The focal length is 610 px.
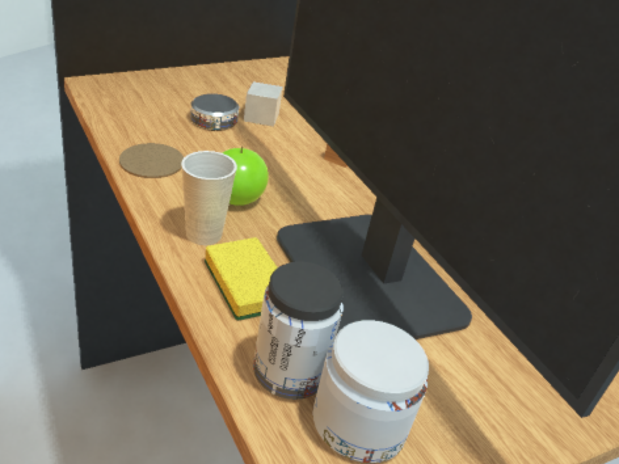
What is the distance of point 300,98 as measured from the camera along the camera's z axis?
2.853 feet

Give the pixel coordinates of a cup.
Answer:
(206,194)

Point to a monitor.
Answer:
(538,91)

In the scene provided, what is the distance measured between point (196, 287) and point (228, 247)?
6.6cm

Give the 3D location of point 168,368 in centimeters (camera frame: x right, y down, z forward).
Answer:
(-39.4, 38.3, 168.4)

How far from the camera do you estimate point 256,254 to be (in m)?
0.742

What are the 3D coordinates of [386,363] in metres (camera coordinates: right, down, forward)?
(0.062, 0.111, 0.539)

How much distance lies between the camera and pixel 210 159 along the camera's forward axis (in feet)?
2.512

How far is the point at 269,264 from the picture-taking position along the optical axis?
733 mm

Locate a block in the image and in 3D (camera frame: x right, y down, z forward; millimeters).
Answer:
[262,104], at (-81, -223, 1054)

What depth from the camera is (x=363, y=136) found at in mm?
735

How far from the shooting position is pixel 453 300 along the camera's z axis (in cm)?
76.2

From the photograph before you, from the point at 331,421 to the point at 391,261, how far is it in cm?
24.1

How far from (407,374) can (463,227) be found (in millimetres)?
154

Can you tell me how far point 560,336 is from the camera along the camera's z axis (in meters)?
0.523

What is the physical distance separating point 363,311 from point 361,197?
25.7 centimetres

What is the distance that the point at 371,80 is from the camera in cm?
70.3

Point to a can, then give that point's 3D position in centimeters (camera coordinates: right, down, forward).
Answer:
(214, 112), at (-16.1, -20.4, 101.4)
